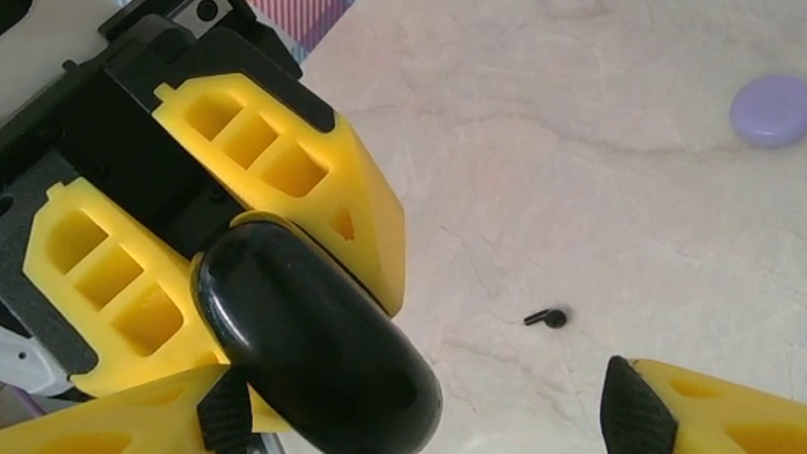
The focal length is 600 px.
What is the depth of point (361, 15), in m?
0.72
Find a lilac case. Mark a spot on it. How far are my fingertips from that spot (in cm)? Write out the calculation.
Where the fingertips would meet: at (425, 392), depth ≈ 9.3 cm
Lilac case: at (774, 111), depth ≈ 38.4 cm
Ahead = object depth − fingertip depth = 38.4 − 9.3 = 29.1 cm
Right of the fingertips ≈ 23.0 cm
Down from the fingertips ≈ -7.0 cm
Distance = √(ahead² + right² + down²) = √(29.1² + 23.0² + (-7.0)²) = 37.7 cm
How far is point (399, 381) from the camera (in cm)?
9.0
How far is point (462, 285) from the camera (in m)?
0.48
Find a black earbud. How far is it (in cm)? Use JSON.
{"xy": [547, 317], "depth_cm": 41.7}
